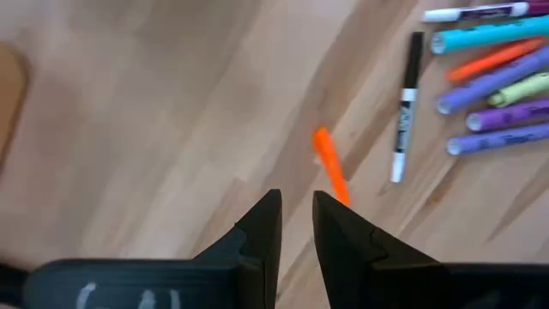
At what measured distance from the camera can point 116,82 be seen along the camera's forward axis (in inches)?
8.60

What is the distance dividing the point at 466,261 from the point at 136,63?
0.403m

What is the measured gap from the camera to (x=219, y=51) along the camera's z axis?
22.3 cm

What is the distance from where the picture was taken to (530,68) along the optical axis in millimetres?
250

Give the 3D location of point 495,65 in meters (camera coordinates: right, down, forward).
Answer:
(0.200, -0.083, 0.251)

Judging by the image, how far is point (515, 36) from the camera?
0.789 feet

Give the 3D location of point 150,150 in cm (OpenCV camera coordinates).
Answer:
(-10.8, -0.5, 23.8)

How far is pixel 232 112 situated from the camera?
238 mm

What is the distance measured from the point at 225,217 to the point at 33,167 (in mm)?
165

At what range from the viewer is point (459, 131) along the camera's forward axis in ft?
0.902

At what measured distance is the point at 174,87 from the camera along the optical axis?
22.6 cm

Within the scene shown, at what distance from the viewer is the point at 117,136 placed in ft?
0.756

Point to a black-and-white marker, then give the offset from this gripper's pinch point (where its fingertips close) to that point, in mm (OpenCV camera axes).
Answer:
[404,108], offset (106, -63, 142)

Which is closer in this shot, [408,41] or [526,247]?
[408,41]

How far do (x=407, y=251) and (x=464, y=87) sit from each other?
0.250 m

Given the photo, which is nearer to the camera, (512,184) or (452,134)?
(452,134)

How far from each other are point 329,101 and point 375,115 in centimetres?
4.7

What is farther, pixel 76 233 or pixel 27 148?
pixel 76 233
